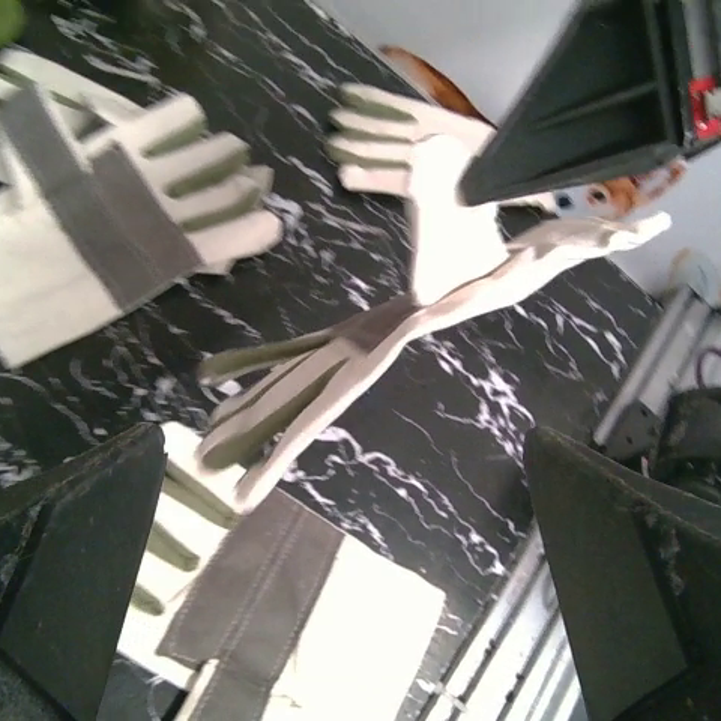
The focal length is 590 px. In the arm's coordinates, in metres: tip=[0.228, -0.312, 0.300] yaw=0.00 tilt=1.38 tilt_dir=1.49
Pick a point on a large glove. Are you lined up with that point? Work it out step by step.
Large glove: at (322, 368)
Where the gripper would land if it went straight down: (201, 585)
Offset right in the picture ≈ 0.021 m
Offset up in the picture ≈ 0.067 m
Picture right, in the arm's axes = (cos(yaw), sin(yaw)) = (cos(0.00), sin(0.00)) = (1.000, 0.000)
Picture up, in the arm's axes = (-sin(yaw), cos(yaw)) = (0.000, 1.000)
Move = offset right × picture right + offset up × picture up = 0.021 × (1.000, 0.000) + 0.067 × (0.000, 1.000) = (0.021, 0.067) m
Target = tip + move = (0.228, -0.312) + (0.021, 0.067) = (0.249, -0.245) m
Distance to move = √(0.021² + 0.067²) = 0.070 m
Lined up (within 0.02 m)? 0.070 ≥ 0.02, so no
